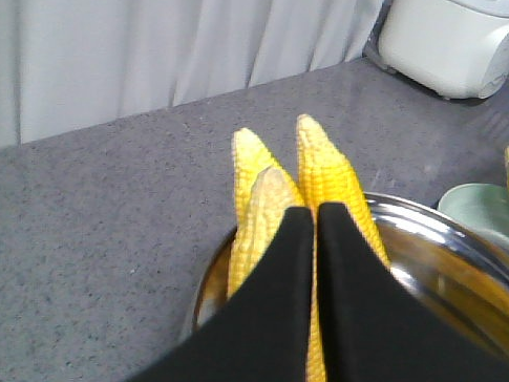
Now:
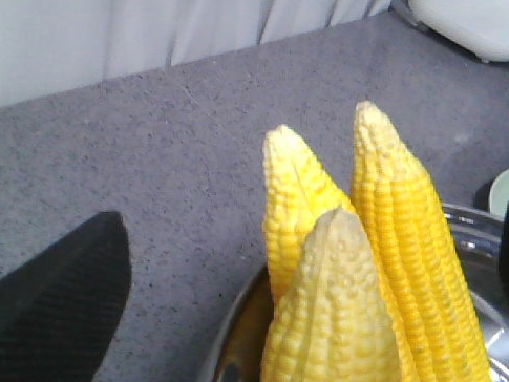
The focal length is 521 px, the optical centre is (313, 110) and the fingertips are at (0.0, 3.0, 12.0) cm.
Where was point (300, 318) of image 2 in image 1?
[248, 231]
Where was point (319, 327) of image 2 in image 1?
[259, 234]
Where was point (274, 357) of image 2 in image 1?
[235, 257]
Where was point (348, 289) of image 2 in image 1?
[275, 211]
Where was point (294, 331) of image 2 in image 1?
[245, 238]
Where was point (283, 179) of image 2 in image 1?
[244, 162]
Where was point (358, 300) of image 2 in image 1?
[281, 217]
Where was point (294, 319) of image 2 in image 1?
[245, 232]
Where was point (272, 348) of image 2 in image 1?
[234, 252]
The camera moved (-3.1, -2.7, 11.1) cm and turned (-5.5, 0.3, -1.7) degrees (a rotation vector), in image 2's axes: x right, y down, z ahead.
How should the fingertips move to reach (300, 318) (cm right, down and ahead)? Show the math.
In image 1: (248, 231)
Lens distortion: small
Without the rotation = (248, 231) rotated by (5.5, -0.3, 1.7) degrees = (244, 177)
Disparity in y = 177 - 318 = -141 px
Pixels from centre = 177 - 110 = 67 px
Depth = (focal length * move down - pixels from centre * move ahead) / disparity = (521 * (-2.7) - 67 * 11.1) / (-141) = (-1406.7 - 743.7) / (-141) = -2150.4 / (-141) = 15.3 cm
Right of the camera = (x - centre x) * depth / focal length = (300 - 313) * 15.3 / 521 = -0.4 cm
Down from the camera = (y - centre y) * depth / focal length = (318 - 110) * 15.3 / 521 = 6.1 cm
Offset = (right, down, depth) - fingertips = (-0.4, 6.1, 15.3) - (0.0, 3.0, 12.0) = (-0.4, 3.1, 3.3) cm
Would the fingertips close on that exact spot? no
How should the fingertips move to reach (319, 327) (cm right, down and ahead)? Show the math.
In image 1: (259, 234)
Lens distortion: small
Without the rotation = (259, 234) rotated by (5.5, -0.3, 1.7) degrees = (254, 181)
Disparity in y = 181 - 327 = -146 px
Pixels from centre = 181 - 110 = 71 px
Depth = (focal length * move down - pixels from centre * move ahead) / disparity = (521 * (-2.7) - 71 * 11.1) / (-146) = (-1406.7 - 788.1) / (-146) = -2194.8 / (-146) = 15.0 cm
Right of the camera = (x - centre x) * depth / focal length = (319 - 313) * 15.0 / 521 = 0.2 cm
Down from the camera = (y - centre y) * depth / focal length = (327 - 110) * 15.0 / 521 = 6.2 cm
Offset = (right, down, depth) - fingertips = (0.2, 6.2, 15.0) - (0.0, 3.0, 12.0) = (0.2, 3.2, 3.0) cm
Would the fingertips close on that exact spot? no
